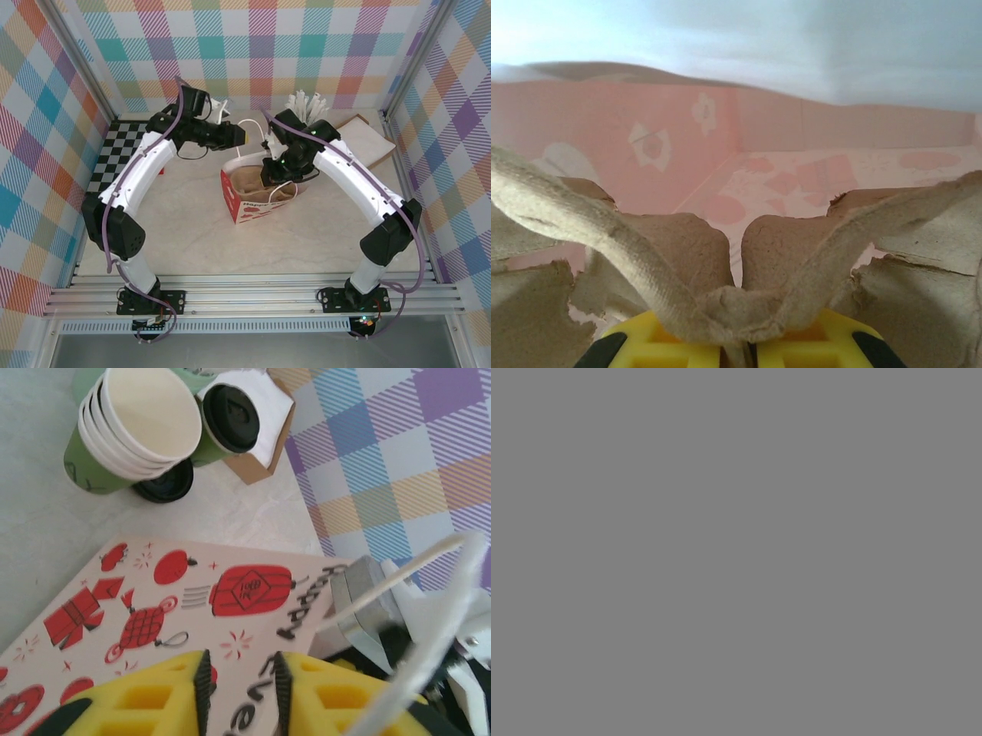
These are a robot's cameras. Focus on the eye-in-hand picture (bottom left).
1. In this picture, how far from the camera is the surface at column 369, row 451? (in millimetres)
636 mm, roughly.
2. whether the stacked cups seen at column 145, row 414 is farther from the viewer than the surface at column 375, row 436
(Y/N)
N.
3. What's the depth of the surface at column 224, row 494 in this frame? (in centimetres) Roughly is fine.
It's roughly 51 cm from the lens.
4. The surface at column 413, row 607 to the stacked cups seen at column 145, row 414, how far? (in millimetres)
About 271 mm.
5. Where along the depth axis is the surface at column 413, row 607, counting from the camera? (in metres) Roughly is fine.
Somewhere near 0.12 m.
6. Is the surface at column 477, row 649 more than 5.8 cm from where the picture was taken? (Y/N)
Y.
